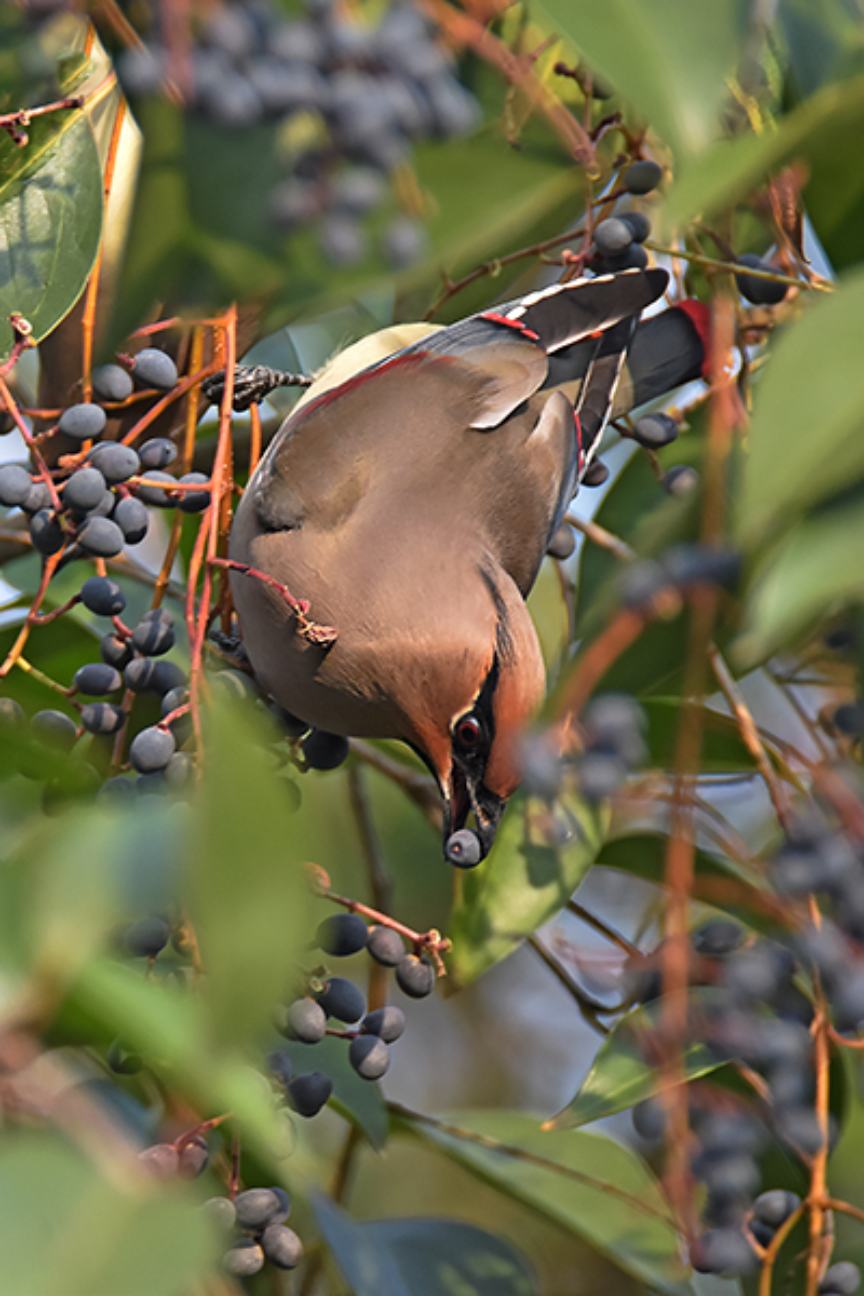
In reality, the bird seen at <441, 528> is 6.4 centimeters wide.
